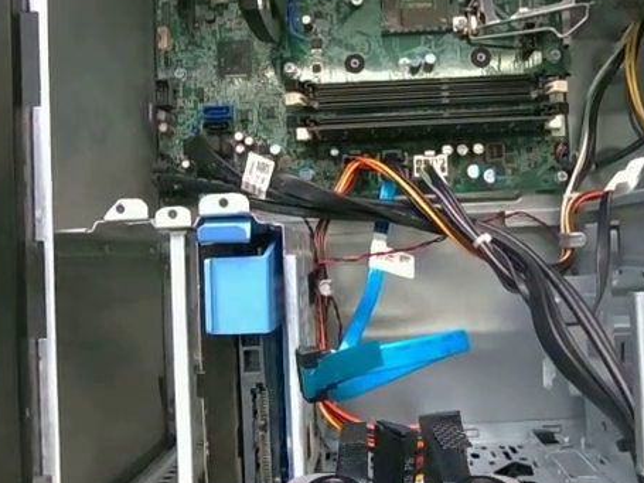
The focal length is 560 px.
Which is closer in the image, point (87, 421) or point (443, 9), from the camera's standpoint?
point (87, 421)

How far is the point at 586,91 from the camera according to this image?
0.325 m

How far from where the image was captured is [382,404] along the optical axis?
343 millimetres

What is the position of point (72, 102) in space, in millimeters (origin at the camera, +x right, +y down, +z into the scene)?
(-100, -56, 232)

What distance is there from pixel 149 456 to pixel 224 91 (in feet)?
0.689

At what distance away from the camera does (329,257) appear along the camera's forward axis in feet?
1.073

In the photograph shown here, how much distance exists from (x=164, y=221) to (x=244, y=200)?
0.028m

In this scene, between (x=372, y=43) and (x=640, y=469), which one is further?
(x=372, y=43)

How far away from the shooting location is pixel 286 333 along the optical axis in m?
0.202

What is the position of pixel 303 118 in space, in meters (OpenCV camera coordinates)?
(-0.010, -0.069, 0.317)

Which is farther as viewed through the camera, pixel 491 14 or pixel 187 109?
pixel 187 109

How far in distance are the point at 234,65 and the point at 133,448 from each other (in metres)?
0.218

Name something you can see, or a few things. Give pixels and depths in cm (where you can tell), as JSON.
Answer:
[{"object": "blue cable", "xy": [387, 361]}, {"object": "disk", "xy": [249, 383], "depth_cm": 19.8}]

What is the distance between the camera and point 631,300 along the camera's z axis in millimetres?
179

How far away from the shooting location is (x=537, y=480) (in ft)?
0.902

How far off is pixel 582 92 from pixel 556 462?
213 millimetres

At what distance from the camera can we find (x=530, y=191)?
329mm

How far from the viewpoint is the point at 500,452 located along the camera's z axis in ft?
1.038
